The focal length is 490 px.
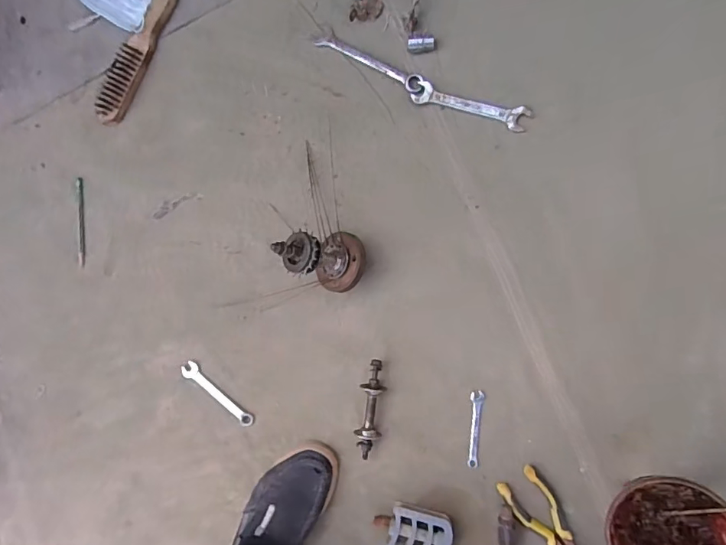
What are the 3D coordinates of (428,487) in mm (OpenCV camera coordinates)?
(97, 316, 718)

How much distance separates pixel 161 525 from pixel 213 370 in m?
0.275

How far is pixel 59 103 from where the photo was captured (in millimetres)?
837

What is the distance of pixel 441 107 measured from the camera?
0.739m

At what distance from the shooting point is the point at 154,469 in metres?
0.803

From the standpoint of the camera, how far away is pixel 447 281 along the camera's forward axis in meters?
0.734

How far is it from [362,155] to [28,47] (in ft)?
2.040

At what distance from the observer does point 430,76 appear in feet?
2.457

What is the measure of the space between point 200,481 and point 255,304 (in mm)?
301

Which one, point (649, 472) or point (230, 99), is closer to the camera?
point (649, 472)

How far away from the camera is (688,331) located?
0.685 metres

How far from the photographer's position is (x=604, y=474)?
2.271 ft

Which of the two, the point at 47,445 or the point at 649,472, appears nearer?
the point at 649,472

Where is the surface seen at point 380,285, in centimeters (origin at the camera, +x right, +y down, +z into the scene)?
(2.7, 1.9, 75.3)

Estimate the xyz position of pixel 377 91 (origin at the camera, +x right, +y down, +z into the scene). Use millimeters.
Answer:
(23, -280, 757)

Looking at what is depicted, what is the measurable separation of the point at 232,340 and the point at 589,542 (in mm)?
596

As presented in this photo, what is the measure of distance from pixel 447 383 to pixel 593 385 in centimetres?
20.5

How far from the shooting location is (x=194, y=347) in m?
0.789

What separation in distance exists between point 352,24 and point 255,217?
1.110 ft

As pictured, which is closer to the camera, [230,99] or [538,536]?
[538,536]

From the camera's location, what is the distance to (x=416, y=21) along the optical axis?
738mm
